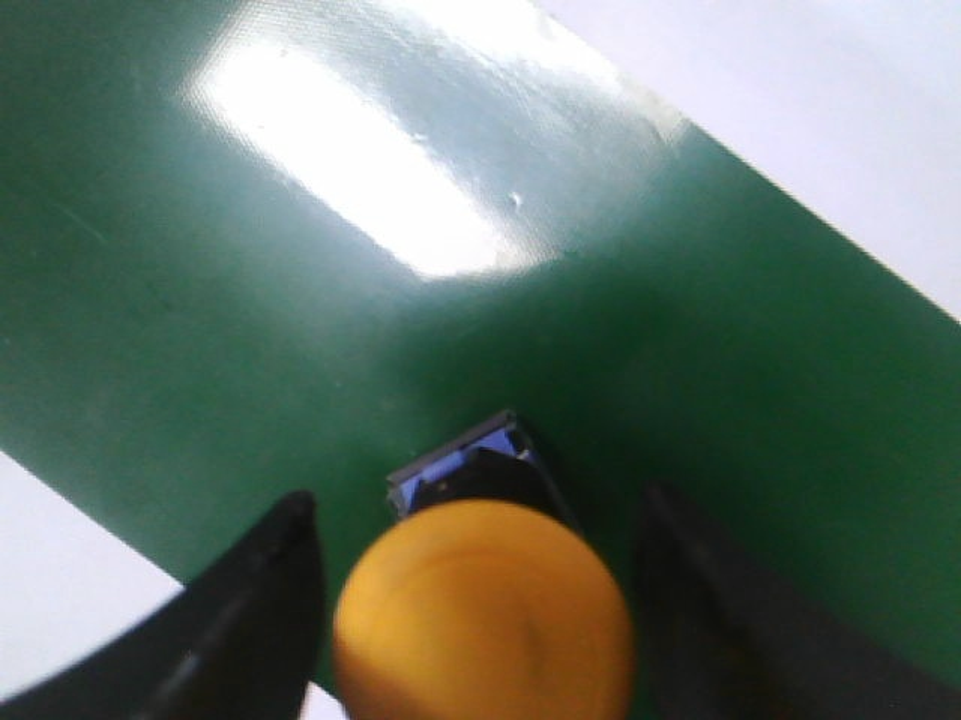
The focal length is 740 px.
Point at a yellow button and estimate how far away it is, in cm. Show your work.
Pixel: (482, 614)
Opposite edges: (338, 610), (626, 610)
Span in the image = 626 − 338 = 288 px
True span ≈ 3.7 cm
Depth = focal length × true span ÷ span in the image = 740 × 3.7 ÷ 288 = 9.5 cm
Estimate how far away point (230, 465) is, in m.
0.167
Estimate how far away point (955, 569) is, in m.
0.164
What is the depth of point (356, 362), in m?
0.165
